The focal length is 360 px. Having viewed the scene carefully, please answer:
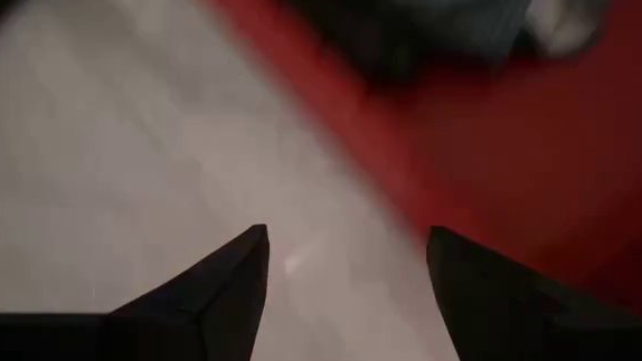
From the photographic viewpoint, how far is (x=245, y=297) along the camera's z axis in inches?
3.37

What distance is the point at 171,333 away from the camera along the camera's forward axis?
0.050 metres

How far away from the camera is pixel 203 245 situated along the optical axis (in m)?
0.380

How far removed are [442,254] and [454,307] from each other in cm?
1.3

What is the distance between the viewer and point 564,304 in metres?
0.064

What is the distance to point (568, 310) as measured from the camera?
62 millimetres

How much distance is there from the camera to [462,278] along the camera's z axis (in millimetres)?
86

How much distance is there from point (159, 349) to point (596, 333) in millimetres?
61

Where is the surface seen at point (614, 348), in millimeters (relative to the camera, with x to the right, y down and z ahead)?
(39, 22, 49)

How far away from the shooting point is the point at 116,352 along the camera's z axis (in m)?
0.038

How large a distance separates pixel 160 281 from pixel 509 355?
38.3 centimetres

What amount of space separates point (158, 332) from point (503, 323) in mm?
63

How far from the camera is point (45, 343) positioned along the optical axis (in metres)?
0.034

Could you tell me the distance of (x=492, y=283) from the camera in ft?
0.244

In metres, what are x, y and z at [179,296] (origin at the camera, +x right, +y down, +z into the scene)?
(-0.025, 0.021, 0.063)

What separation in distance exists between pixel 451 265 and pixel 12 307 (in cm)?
52.5

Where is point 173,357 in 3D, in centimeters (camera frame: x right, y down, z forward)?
(-2.1, 2.5, 5.1)
